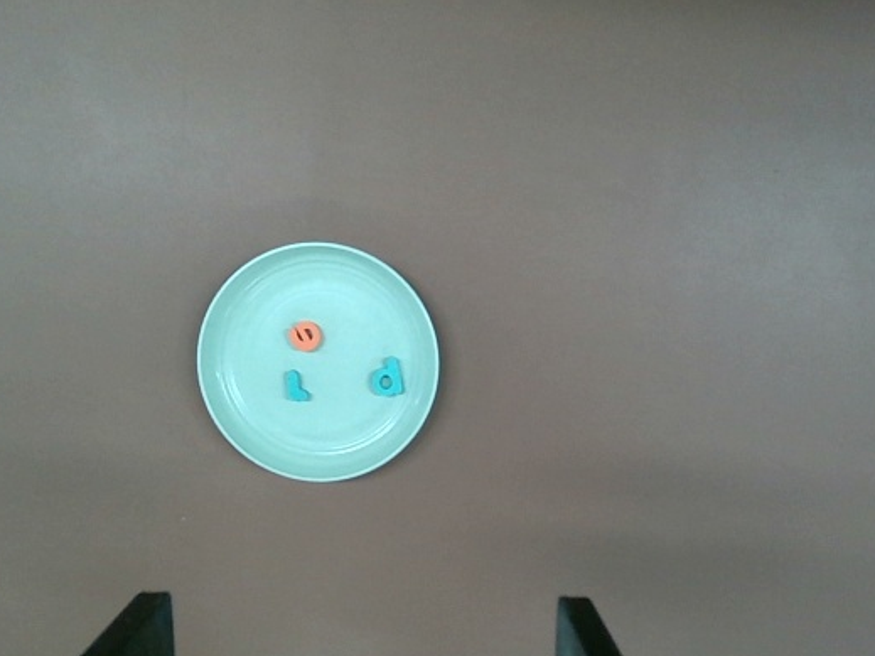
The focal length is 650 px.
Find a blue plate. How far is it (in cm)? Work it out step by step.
Pixel: (329, 412)
Opposite edges: (232, 276), (404, 448)
Size in pixels = sqrt((404 - 232)**2 + (448 - 276)**2) = 243 px
Actual size ~ 19.9 cm
Depth = focal length * actual size / size in pixels = 650 * 19.9 / 243 = 53.2 cm
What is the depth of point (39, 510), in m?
0.585
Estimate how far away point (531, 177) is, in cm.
53.5
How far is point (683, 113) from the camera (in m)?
0.526
